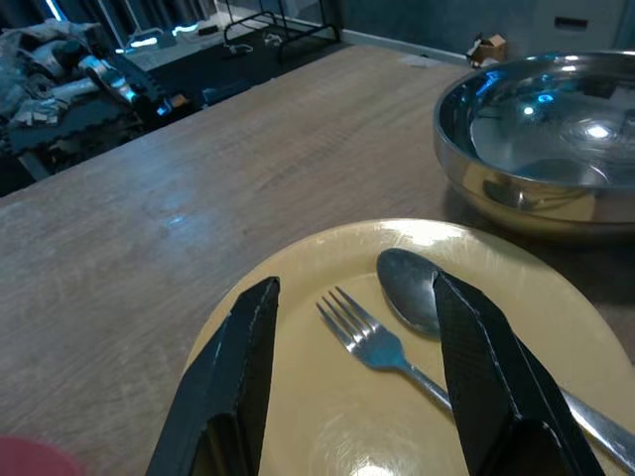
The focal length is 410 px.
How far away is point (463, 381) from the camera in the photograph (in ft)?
0.273

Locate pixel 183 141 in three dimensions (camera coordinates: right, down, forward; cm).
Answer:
(-15.6, -10.8, 45.5)

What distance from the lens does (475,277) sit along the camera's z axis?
0.224 meters

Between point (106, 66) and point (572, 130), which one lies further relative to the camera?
point (106, 66)

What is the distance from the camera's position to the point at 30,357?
258 mm

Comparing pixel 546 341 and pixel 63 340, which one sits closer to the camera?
pixel 546 341

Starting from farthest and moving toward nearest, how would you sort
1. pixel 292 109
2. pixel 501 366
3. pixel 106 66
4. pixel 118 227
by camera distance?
pixel 106 66, pixel 292 109, pixel 118 227, pixel 501 366

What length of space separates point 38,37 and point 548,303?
1.991m

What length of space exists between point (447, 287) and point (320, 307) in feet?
0.463

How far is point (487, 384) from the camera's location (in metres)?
0.074

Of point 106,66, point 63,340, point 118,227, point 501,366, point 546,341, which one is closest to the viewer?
point 501,366

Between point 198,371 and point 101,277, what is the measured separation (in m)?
0.273

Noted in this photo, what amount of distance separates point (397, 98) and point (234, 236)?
24.2 cm

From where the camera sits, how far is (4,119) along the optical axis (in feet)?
4.566

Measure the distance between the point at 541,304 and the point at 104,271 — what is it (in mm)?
295

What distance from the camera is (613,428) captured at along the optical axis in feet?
0.509

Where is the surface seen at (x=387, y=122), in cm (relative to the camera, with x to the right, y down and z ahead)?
(6.3, -11.2, 39.5)

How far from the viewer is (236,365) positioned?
0.072 metres

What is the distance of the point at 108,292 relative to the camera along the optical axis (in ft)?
0.952

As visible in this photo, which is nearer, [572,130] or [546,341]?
[546,341]

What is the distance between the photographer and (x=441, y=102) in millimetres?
267

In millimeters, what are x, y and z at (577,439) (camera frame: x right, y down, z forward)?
(41, 33, 66)
